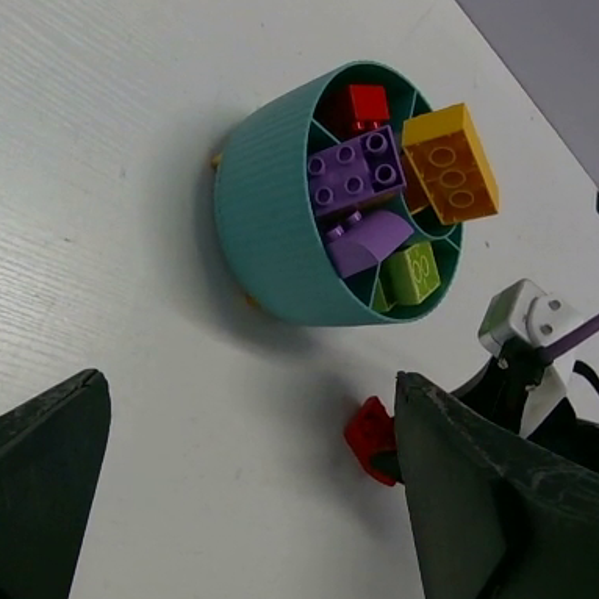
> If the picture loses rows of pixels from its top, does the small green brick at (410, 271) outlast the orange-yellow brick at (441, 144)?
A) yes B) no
A)
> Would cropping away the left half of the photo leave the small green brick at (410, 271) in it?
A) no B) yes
B)
